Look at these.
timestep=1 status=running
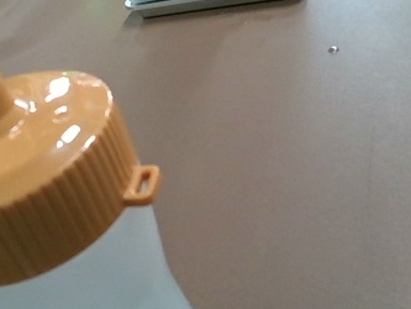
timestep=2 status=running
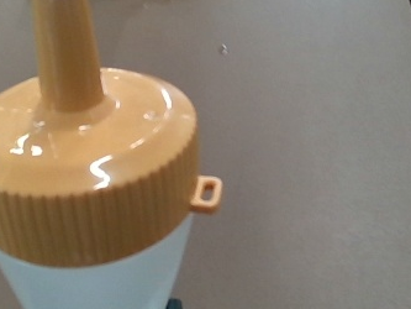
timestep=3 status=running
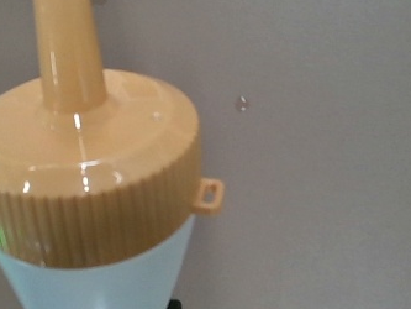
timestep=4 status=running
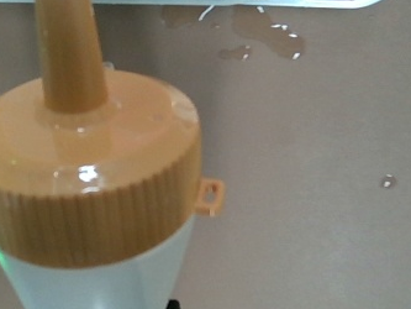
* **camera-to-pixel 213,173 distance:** 29.4 centimeters
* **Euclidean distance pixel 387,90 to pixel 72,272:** 21.0 centimeters
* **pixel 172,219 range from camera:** 9.5 centimeters
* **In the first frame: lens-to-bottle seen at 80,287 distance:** 9.3 centimeters
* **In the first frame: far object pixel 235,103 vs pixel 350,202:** pixel 235,103
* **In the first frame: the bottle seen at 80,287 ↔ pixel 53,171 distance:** 2.7 centimeters
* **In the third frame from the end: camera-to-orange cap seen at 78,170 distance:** 8.2 centimeters
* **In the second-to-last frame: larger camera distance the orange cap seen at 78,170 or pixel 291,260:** pixel 291,260
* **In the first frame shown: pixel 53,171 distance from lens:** 8.0 centimeters
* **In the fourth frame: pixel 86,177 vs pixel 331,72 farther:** pixel 331,72
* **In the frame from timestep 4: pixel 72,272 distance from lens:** 9.1 centimeters
